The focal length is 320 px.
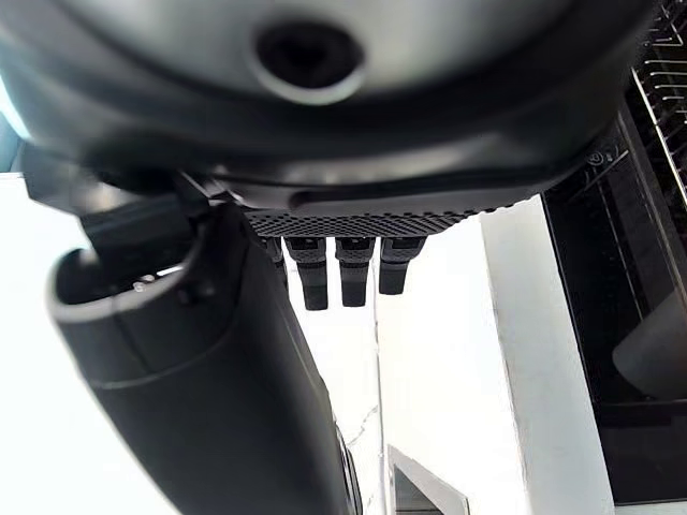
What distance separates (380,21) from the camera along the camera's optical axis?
3.9 centimetres

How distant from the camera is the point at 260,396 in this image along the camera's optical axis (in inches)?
2.44

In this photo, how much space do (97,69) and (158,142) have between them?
10mm

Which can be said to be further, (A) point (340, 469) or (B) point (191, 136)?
(A) point (340, 469)

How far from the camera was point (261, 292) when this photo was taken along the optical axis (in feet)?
0.203

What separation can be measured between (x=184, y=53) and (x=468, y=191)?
0.048m

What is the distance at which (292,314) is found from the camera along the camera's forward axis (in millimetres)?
74

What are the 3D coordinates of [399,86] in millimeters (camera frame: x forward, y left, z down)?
(44, -8, -25)

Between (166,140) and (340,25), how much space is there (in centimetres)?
2.9

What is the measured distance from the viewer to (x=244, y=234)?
62mm

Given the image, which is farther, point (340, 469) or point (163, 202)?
point (340, 469)

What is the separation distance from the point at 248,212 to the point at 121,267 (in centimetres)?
2.8

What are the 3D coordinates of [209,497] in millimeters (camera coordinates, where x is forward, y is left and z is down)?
(64, 26, 45)

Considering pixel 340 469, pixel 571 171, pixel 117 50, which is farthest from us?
pixel 340 469

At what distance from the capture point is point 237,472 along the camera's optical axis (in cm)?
6.4

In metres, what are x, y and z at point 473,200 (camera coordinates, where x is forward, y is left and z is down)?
(0.062, -0.025, -0.013)

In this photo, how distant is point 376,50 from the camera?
1.61 inches

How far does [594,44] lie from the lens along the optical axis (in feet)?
0.137

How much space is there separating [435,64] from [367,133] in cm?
1.2

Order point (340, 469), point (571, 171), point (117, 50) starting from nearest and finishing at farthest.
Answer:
point (117, 50)
point (571, 171)
point (340, 469)

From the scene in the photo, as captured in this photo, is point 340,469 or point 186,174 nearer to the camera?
point 186,174

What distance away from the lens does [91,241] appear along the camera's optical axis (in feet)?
0.168

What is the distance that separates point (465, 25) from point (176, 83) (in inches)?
1.45
